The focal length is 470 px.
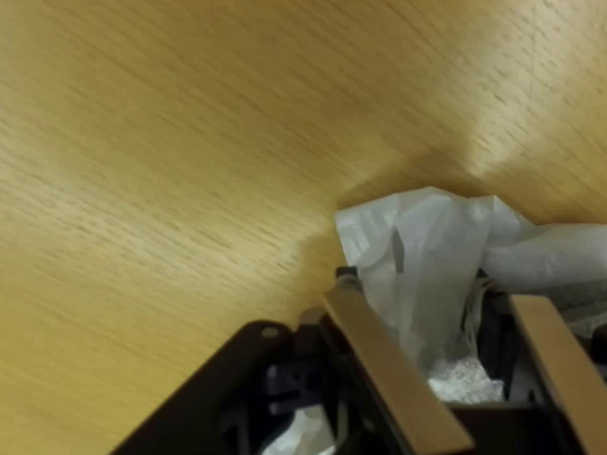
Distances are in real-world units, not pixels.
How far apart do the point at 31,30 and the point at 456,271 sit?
16.8cm

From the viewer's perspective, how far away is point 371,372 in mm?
93

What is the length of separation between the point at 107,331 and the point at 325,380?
5.68 inches

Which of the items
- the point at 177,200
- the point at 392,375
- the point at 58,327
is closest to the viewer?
the point at 392,375

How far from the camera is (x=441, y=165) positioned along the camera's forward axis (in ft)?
0.592

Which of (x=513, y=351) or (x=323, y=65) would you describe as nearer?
(x=513, y=351)

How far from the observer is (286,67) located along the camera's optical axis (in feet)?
0.547

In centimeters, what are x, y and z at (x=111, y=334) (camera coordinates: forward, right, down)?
(22.5, -8.9, 5.0)

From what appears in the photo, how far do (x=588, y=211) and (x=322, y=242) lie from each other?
0.356ft

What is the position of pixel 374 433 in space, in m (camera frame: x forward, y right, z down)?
(0.085, 0.013, 0.037)

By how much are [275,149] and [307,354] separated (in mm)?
90

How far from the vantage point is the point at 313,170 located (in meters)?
0.184

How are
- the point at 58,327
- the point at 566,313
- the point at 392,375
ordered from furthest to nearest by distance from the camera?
1. the point at 58,327
2. the point at 566,313
3. the point at 392,375

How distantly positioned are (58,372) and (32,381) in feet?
0.051

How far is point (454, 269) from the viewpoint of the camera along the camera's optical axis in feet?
0.542

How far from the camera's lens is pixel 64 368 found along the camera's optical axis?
235 mm

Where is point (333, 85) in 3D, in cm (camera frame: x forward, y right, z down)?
(16.9, 1.1, -5.1)

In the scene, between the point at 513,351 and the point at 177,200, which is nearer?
the point at 513,351

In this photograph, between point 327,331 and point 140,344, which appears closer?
point 327,331

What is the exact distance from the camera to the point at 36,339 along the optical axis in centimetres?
22.8

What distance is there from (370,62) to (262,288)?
0.343 ft

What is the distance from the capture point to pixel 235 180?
187 mm

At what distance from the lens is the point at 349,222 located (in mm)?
184
